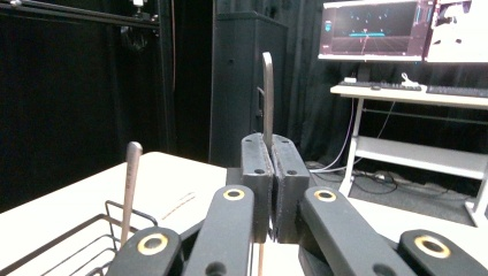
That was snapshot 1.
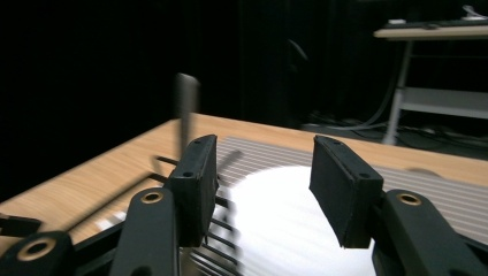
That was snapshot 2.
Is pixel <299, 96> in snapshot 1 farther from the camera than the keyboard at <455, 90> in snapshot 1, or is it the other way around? pixel <299, 96> in snapshot 1
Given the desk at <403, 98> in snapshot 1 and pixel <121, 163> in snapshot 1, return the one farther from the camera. pixel <121, 163> in snapshot 1
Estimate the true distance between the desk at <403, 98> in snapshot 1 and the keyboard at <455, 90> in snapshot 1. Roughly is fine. ~1 foot
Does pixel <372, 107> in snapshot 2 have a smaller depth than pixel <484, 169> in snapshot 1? no
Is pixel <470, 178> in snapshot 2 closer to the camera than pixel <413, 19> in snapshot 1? yes
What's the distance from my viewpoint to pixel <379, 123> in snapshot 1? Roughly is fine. ~6 feet
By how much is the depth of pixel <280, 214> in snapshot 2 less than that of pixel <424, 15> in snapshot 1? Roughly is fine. 4 feet
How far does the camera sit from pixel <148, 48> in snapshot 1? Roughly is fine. ~5 feet
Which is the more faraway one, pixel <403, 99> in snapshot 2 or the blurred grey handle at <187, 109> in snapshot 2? pixel <403, 99> in snapshot 2
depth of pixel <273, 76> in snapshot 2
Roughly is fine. ~5 feet
